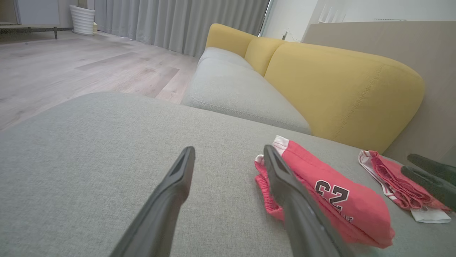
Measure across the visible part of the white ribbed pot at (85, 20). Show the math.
True size ~ 28.4 cm
Edges: (72, 19), (93, 21)
Size in the image = sqrt((93 - 72)**2 + (21 - 19)**2) = 21 px
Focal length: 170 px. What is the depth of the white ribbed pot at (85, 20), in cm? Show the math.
Depth = focal length * true size / size in the image = 170 * 28.4 / 21 = 229.9 cm
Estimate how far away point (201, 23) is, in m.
3.246
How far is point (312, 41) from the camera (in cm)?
154.6
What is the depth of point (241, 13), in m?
3.216
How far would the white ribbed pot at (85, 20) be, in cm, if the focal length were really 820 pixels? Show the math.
Depth = focal length * true size / size in the image = 820 * 28.4 / 21 = 1109.0 cm
